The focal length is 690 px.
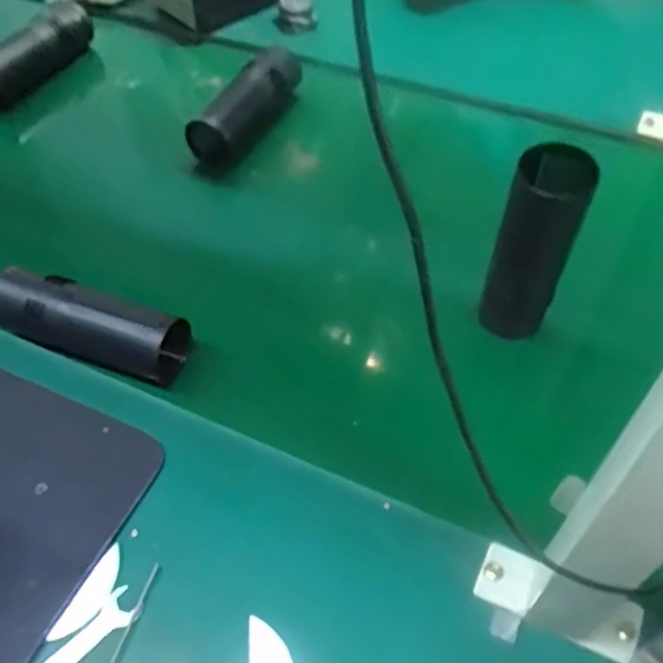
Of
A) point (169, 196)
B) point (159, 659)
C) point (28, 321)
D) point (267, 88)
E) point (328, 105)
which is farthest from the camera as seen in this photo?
point (169, 196)

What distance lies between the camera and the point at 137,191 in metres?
1.468

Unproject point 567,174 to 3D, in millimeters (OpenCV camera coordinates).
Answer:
(164, -109, 494)

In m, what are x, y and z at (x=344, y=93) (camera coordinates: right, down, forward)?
(0.017, -0.330, 0.973)

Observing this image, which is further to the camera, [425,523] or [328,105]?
[328,105]

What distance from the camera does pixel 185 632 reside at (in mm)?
425

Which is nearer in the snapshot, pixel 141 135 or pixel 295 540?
pixel 295 540

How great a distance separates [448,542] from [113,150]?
1073 millimetres

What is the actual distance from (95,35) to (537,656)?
107.2cm

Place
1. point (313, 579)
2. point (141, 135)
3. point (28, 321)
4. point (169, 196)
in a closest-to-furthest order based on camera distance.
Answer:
point (313, 579) < point (28, 321) < point (141, 135) < point (169, 196)

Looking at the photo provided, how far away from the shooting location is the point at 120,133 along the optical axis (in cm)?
127.1

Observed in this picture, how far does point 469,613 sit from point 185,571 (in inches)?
7.38

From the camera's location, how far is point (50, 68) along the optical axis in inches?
40.67

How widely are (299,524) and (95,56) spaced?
919mm

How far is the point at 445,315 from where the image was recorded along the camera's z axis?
4.365ft

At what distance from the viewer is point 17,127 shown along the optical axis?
39.26 inches

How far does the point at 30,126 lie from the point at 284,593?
854 millimetres

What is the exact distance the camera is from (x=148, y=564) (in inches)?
17.67

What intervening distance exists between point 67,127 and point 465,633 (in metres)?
1.000

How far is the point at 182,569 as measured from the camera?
0.451 meters

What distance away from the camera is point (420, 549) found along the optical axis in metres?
0.464

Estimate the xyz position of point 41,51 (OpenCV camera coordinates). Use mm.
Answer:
(-432, -415, 1021)

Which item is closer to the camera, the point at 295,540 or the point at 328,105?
the point at 295,540
